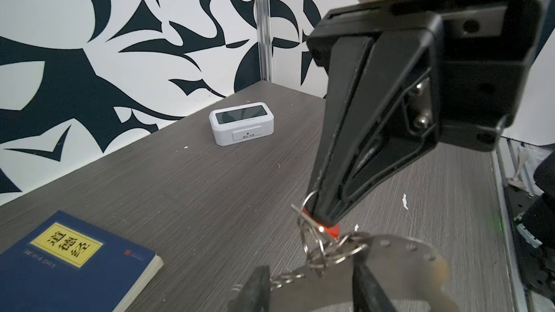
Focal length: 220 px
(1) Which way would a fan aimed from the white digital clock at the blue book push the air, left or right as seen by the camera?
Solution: Left
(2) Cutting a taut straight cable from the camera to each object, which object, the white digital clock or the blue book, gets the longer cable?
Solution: The white digital clock
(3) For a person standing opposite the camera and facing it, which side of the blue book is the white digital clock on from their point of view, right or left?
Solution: Left
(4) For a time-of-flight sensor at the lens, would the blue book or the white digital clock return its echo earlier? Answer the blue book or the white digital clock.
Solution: The blue book
